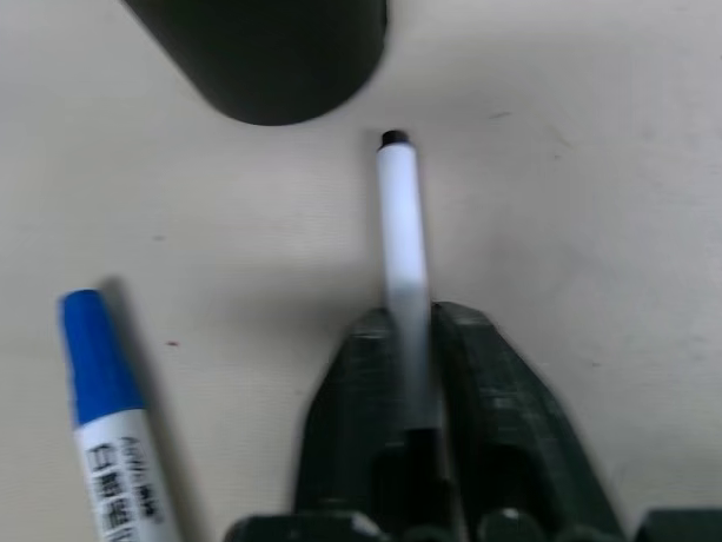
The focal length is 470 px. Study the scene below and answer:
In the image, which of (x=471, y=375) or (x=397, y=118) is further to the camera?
(x=397, y=118)

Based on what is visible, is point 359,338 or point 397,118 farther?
point 397,118

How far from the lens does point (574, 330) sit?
10.3 centimetres

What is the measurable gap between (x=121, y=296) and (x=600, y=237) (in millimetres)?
123

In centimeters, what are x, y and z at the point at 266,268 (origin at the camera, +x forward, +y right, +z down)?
(11.9, -2.4, -0.1)

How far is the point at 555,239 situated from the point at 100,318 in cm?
11.3

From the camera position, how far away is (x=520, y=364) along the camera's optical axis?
7.5 cm

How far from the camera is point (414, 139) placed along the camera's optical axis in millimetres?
122

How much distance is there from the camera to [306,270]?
0.117 meters

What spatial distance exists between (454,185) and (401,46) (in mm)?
47

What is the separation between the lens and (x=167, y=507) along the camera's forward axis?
0.335 feet

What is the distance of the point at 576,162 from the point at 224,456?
11.1cm

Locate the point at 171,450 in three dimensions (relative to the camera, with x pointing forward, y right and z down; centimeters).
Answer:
(11.1, -4.5, 4.3)

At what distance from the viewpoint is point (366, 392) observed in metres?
0.071

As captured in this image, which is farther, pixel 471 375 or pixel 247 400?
pixel 247 400

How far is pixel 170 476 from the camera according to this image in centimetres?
11.0

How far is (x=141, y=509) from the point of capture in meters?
0.099
